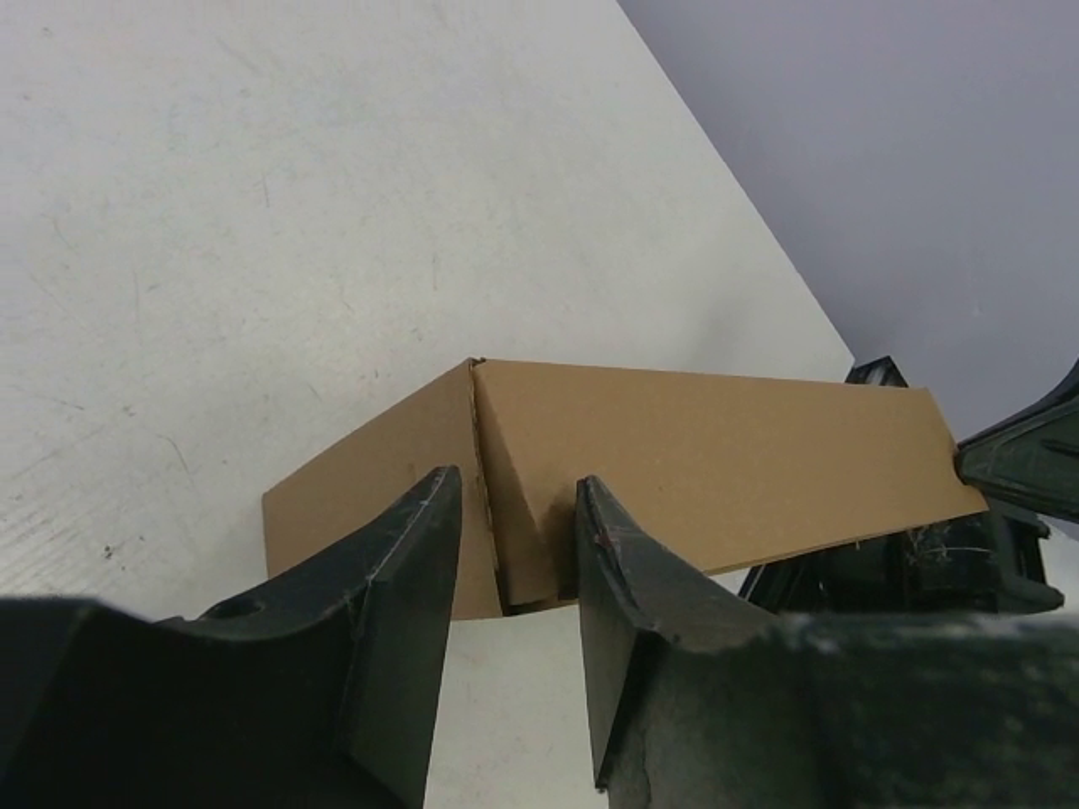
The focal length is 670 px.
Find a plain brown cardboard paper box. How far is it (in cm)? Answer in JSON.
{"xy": [739, 471], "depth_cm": 19.6}
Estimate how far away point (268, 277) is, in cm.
32.9
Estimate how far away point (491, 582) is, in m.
0.15
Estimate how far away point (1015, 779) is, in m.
0.03
